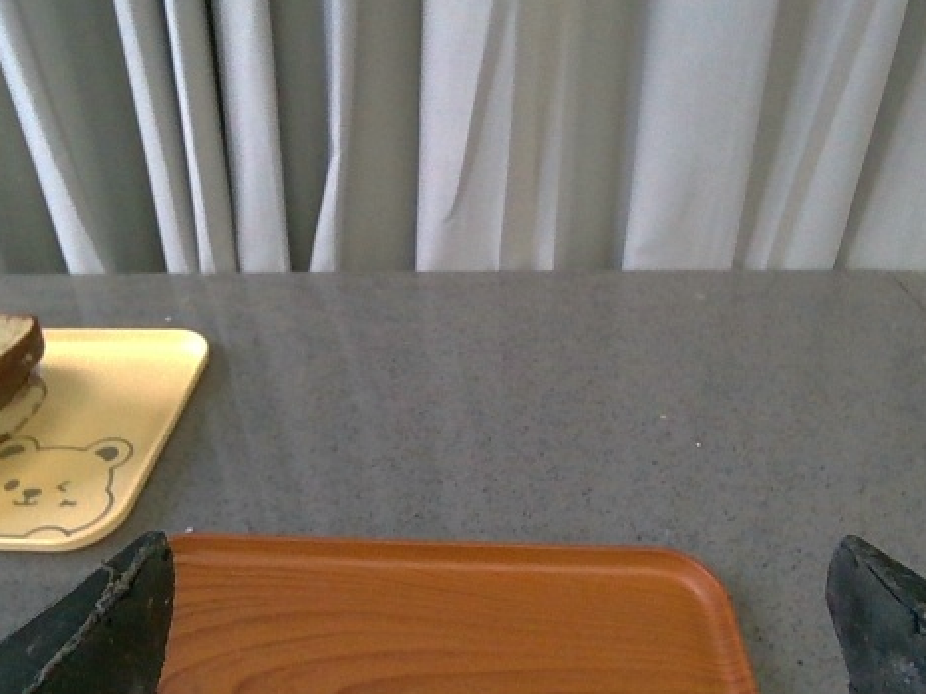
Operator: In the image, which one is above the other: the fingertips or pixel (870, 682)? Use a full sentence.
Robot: In the image, the fingertips are above pixel (870, 682).
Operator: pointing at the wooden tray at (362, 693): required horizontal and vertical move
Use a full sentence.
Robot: The planar move that aligns the end effector with the wooden tray at (362, 693) is 4.1 cm to the left and 22.6 cm down.
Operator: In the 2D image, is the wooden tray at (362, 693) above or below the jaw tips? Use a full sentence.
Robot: The wooden tray at (362, 693) appears below the jaw tips in the 2D image.
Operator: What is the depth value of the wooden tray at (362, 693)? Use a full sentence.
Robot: By my estimate, the wooden tray at (362, 693) is 35.0 cm from the camera.
